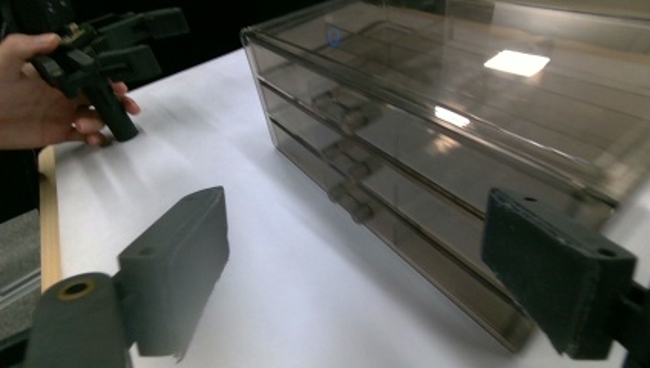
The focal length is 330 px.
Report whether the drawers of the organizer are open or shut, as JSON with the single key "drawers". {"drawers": "shut"}
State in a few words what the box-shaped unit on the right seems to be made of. Clear, smoky-tinted plastic
Next: pixel (157, 98) or pixel (192, 131), which is closer to the camera? Pixel (192, 131) is closer to the camera.
Distance from camera: which is greater, pixel (108, 233) or pixel (88, 282)? Pixel (108, 233) lies farther out.
What's the range from the camera to pixel (364, 51)? [cm] I'd estimate 29.3 cm.
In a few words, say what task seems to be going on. Possibly opening or closing a drawer
Along the viewing direction, how far away is the handle at (353, 209)? [cm] About 22.0 cm from the camera.
